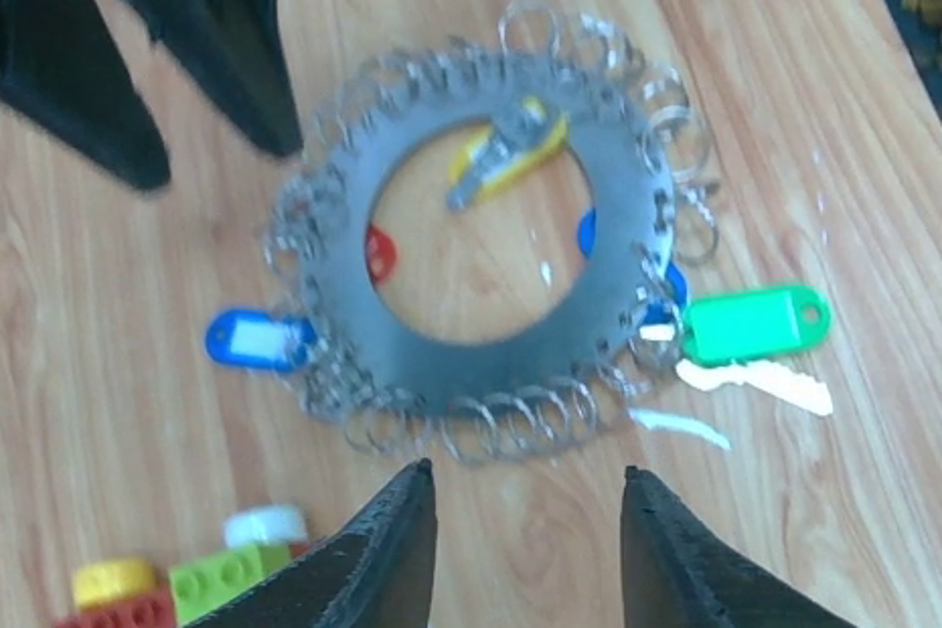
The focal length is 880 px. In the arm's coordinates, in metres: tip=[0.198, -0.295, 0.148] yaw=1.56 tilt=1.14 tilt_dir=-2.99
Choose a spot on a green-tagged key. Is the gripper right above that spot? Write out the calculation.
Green-tagged key: pixel (768, 323)
Going straight down, the gripper lands at: (669, 529)
Offset right in the image ≈ 0.033 m
Offset up in the image ≈ 0.064 m
Image right, in the arm's axes = (cos(yaw), sin(yaw)) = (cos(1.56), sin(1.56)) = (0.011, 1.000)
Image up, in the arm's axes = (-sin(yaw), cos(yaw)) = (-1.000, 0.011)
Move = offset right × image right + offset up × image up = 0.033 × (0.011, 1.000) + 0.064 × (-1.000, 0.011) = (-0.064, 0.034) m
Target = tip + move = (0.198, -0.295) + (-0.064, 0.034) = (0.134, -0.261) m
Length of the move = √((-0.064)² + 0.034²) = 0.072 m
Lined up (within 0.02 m)? 0.072 ≥ 0.02, so no
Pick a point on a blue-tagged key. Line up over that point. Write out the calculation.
Blue-tagged key: pixel (260, 343)
Going straight down, the gripper lands at: (669, 529)
Offset right in the image ≈ -0.153 m
Offset up in the image ≈ 0.069 m
Image right, in the arm's axes = (cos(yaw), sin(yaw)) = (cos(1.56), sin(1.56)) = (0.011, 1.000)
Image up, in the arm's axes = (-sin(yaw), cos(yaw)) = (-1.000, 0.011)
Move = offset right × image right + offset up × image up = -0.153 × (0.011, 1.000) + 0.069 × (-1.000, 0.011) = (-0.071, -0.152) m
Target = tip + move = (0.198, -0.295) + (-0.071, -0.152) = (0.127, -0.447) m
Length of the move = √((-0.071)² + (-0.152)²) = 0.168 m
Lined up already (within 0.02 m)? 0.168 ≥ 0.02, so no
